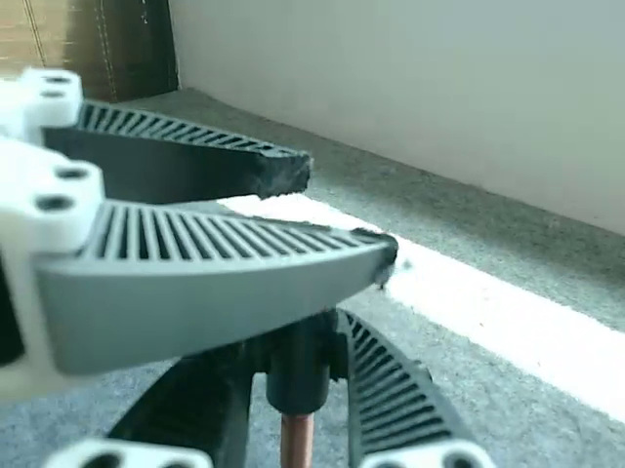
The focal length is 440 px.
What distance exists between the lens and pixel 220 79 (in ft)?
2.21

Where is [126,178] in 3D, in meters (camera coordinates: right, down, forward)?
(-0.053, -0.015, 0.119)

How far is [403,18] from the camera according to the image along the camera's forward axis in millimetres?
461

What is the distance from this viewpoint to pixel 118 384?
0.25 metres

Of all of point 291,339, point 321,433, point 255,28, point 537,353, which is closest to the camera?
point 291,339

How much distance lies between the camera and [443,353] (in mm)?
281

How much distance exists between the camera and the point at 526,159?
1.448ft

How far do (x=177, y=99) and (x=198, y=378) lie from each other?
26.37 inches

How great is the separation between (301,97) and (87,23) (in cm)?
32.0

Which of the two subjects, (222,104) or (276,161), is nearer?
(276,161)

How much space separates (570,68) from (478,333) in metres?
0.26

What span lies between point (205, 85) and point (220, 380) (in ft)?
2.25

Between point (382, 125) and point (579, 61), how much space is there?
8.35 inches

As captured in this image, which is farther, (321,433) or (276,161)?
(321,433)

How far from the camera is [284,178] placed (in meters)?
0.14

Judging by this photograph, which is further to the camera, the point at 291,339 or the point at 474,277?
the point at 474,277

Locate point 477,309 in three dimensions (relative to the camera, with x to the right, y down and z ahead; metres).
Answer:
(0.110, 0.054, 0.317)

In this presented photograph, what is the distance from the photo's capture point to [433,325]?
30.2 cm

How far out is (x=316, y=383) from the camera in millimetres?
119

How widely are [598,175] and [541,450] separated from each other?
0.927 ft

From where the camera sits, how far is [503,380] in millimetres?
266

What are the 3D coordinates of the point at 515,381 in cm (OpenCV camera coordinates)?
(11.5, 8.8, 26.5)

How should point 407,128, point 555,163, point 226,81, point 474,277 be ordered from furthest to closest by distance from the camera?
point 226,81, point 407,128, point 555,163, point 474,277
